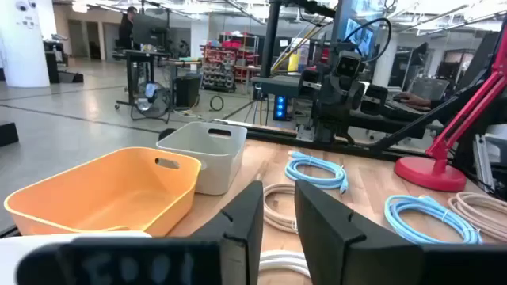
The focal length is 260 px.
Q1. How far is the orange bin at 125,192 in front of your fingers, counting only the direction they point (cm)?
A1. 27.1cm

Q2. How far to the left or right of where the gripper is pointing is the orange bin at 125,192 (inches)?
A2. 8.9in to the left

